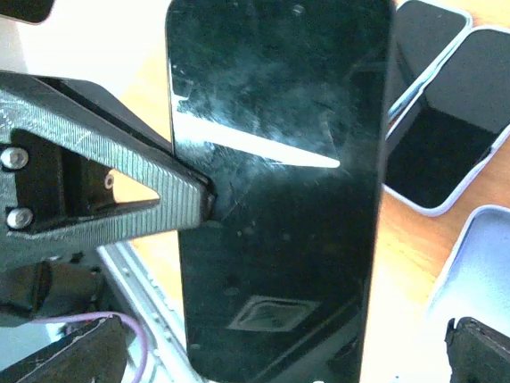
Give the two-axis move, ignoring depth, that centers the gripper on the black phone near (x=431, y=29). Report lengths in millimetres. Jog 124 millimeters to the right and 83 millimeters up.
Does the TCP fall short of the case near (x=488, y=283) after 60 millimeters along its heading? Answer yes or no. Yes.
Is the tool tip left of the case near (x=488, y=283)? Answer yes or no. Yes.
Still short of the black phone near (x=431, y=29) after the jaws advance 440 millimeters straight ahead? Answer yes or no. No.
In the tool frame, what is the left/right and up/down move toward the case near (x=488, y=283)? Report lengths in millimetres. To line the gripper up with the case near (x=488, y=283) in its own frame, it should move 133 millimeters to the right and 69 millimeters down.
